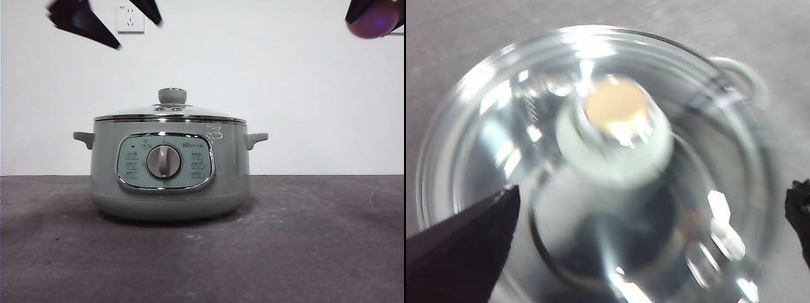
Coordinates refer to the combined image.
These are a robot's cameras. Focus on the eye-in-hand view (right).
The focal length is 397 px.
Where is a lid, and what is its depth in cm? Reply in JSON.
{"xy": [597, 169], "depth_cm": 24.2}
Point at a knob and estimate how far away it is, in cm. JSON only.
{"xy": [615, 125], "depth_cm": 22.9}
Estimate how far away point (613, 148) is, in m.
0.236
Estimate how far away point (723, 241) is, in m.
0.287
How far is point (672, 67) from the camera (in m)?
0.345
